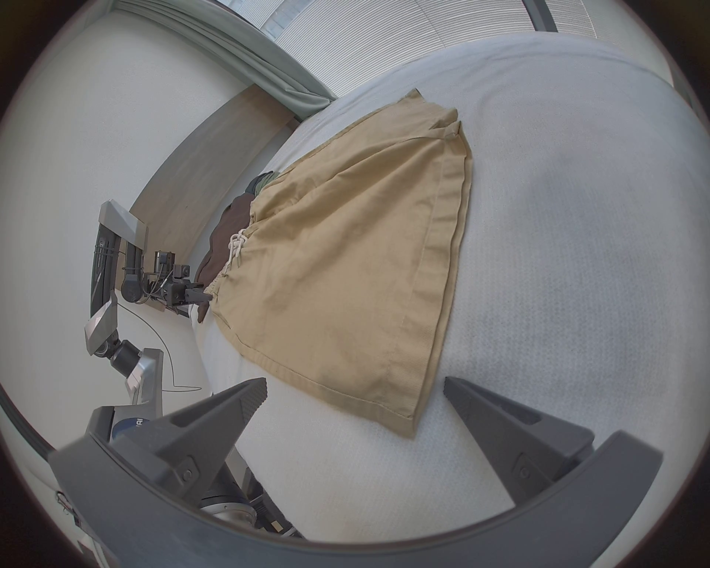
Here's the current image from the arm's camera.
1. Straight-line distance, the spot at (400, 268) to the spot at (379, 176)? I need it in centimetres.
Around 11.0 centimetres
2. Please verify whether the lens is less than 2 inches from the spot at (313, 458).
No
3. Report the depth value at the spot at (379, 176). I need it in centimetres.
Around 17.9 centimetres
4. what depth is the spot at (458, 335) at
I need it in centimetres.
Around 9.1 centimetres
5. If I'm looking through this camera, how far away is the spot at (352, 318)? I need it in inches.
Around 5.5 inches
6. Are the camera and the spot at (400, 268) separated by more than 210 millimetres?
No
